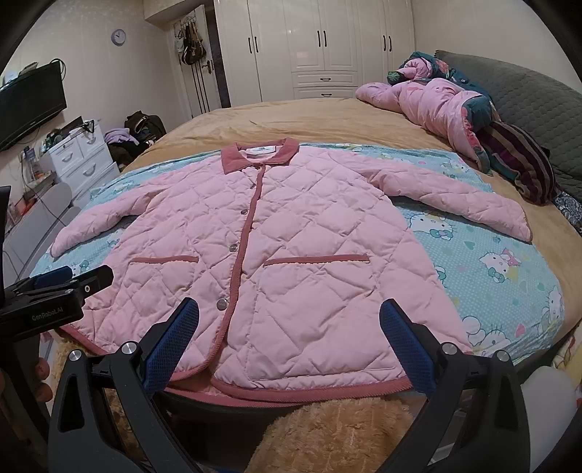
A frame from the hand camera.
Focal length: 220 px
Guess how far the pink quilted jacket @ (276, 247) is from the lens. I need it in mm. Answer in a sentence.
The camera depth at the pink quilted jacket @ (276, 247) is 290 mm.
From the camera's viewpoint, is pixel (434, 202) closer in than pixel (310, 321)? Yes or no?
No
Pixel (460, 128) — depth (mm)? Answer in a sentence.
Pixel (460, 128) appears at a camera distance of 531 mm.
